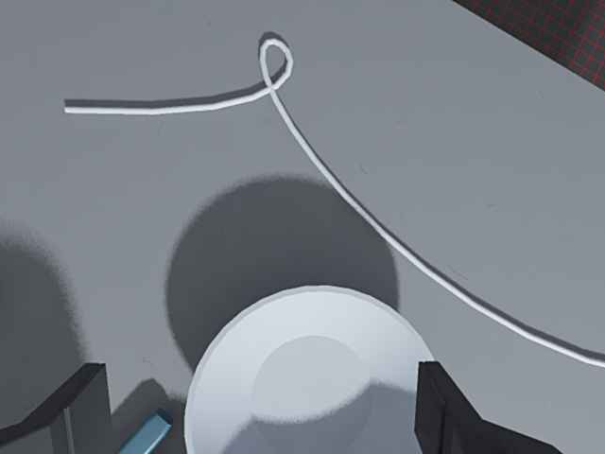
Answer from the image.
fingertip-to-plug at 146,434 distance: 14.3 cm
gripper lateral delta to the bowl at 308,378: 1.4 cm right
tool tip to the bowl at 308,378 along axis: 11.3 cm
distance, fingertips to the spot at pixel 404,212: 16.5 cm
